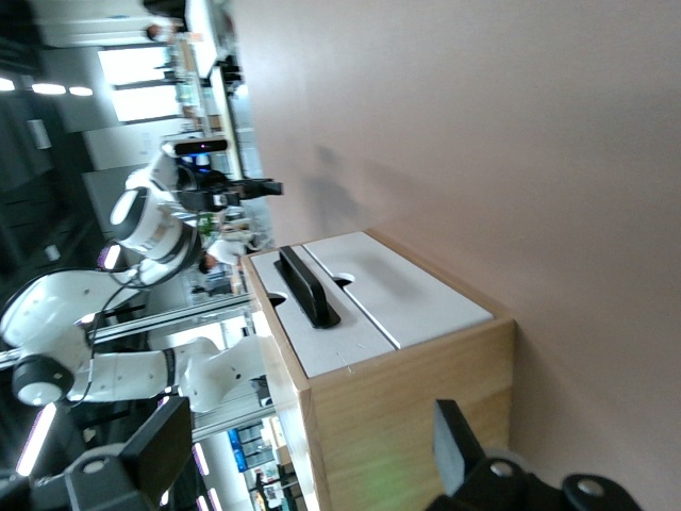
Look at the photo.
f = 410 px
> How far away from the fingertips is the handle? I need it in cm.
26.8
